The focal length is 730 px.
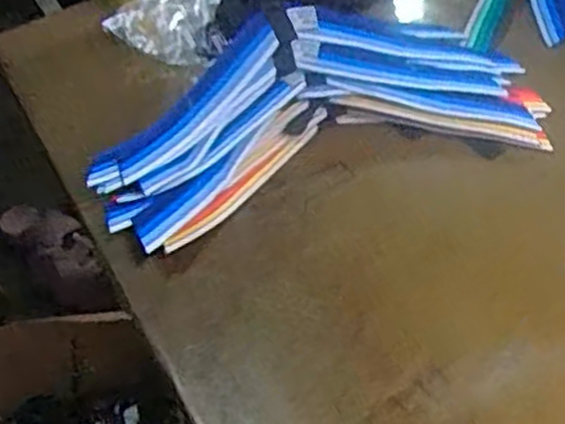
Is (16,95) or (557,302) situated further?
(16,95)

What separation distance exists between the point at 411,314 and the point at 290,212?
14.1 cm

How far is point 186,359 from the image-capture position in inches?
19.27

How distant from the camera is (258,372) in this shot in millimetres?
476

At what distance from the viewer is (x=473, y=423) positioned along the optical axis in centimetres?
41.9

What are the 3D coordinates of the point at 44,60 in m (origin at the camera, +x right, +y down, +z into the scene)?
(-0.254, -0.163, 0.814)

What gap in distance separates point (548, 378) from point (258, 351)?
0.609ft

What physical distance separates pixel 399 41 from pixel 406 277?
24.7cm

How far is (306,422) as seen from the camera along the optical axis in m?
0.442

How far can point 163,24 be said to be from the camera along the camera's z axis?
0.757 m

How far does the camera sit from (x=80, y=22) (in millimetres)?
765

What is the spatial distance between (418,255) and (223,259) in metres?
0.142

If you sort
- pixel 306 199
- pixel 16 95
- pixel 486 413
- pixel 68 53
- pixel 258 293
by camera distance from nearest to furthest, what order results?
pixel 486 413
pixel 258 293
pixel 306 199
pixel 68 53
pixel 16 95

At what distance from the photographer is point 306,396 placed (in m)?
0.456

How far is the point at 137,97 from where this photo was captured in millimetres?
811

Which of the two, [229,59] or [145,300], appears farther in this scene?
[229,59]

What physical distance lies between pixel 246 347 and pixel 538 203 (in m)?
0.233

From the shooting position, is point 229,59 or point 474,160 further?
point 229,59

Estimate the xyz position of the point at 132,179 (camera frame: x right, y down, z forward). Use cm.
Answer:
(-11.4, -2.5, 57.5)

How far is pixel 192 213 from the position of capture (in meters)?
0.566

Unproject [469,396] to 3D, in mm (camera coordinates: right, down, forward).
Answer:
(112, 111, 431)

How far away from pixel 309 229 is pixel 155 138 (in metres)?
0.150

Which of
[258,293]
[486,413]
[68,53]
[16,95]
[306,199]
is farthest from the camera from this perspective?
[16,95]
